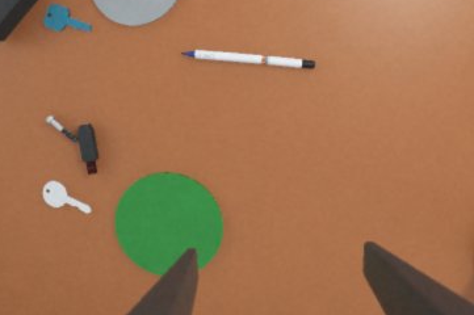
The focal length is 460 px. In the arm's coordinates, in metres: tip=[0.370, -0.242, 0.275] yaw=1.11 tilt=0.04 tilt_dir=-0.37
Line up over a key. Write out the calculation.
Key: at (62, 196)
Going straight down, the gripper lands at: (255, 137)
Gap right in the picture ≈ -0.185 m
Gap up in the picture ≈ -0.050 m
Picture right, in the arm's axes = (cos(yaw), sin(yaw)) = (cos(1.11), sin(1.11)) = (0.445, 0.896)
Picture up, in the arm's axes = (-sin(yaw), cos(yaw)) = (-0.896, 0.445)
Move = gap right · picture right + gap up · picture up = -0.185 · (0.445, 0.896) + (-0.050) · (-0.896, 0.445) = (-0.038, -0.188) m
New position = tip + move = (0.370, -0.242) + (-0.038, -0.188) = (0.332, -0.430) m
Length of the move = √((-0.038)² + (-0.188)²) = 0.192 m
Lined up already (within 0.02 m)? 0.192 ≥ 0.02, so no
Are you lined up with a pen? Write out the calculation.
Pen: at (251, 58)
Going straight down, the gripper lands at: (255, 137)
Gap right in the picture ≈ -0.002 m
Gap up in the picture ≈ 0.070 m
Picture right, in the arm's axes = (cos(yaw), sin(yaw)) = (cos(1.11), sin(1.11)) = (0.445, 0.896)
Picture up, in the arm's axes = (-sin(yaw), cos(yaw)) = (-0.896, 0.445)
Move = gap right · picture right + gap up · picture up = -0.002 · (0.445, 0.896) + 0.070 · (-0.896, 0.445) = (-0.064, 0.029) m
New position = tip + move = (0.370, -0.242) + (-0.064, 0.029) = (0.306, -0.213) m
Length of the move = √((-0.064)² + 0.029²) = 0.070 m
Lined up (within 0.02 m)? 0.070 ≥ 0.02, so no
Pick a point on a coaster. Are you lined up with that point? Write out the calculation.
Coaster: at (167, 221)
Going straight down, the gripper lands at: (255, 137)
Gap right in the picture ≈ -0.083 m
Gap up in the picture ≈ -0.075 m
Picture right, in the arm's axes = (cos(yaw), sin(yaw)) = (cos(1.11), sin(1.11)) = (0.445, 0.896)
Picture up, in the arm's axes = (-sin(yaw), cos(yaw)) = (-0.896, 0.445)
Move = gap right · picture right + gap up · picture up = -0.083 · (0.445, 0.896) + (-0.075) · (-0.896, 0.445) = (0.030, -0.108) m
New position = tip + move = (0.370, -0.242) + (0.030, -0.108) = (0.400, -0.350) m
Length of the move = √(0.030² + (-0.108)²) = 0.112 m
Lined up (within 0.02 m)? 0.112 ≥ 0.02, so no
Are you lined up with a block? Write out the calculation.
Block: at (5, 4)
Going straight down, the gripper lands at: (255, 137)
Gap right in the picture ≈ -0.217 m
Gap up in the picture ≈ 0.130 m
Picture right, in the arm's axes = (cos(yaw), sin(yaw)) = (cos(1.11), sin(1.11)) = (0.445, 0.896)
Picture up, in the arm's axes = (-sin(yaw), cos(yaw)) = (-0.896, 0.445)
Move = gap right · picture right + gap up · picture up = -0.217 · (0.445, 0.896) + 0.130 · (-0.896, 0.445) = (-0.213, -0.137) m
New position = tip + move = (0.370, -0.242) + (-0.213, -0.137) = (0.157, -0.379) m
Length of the move = √((-0.213)² + (-0.137)²) = 0.253 m
Lined up (within 0.02 m)? 0.253 ≥ 0.02, so no
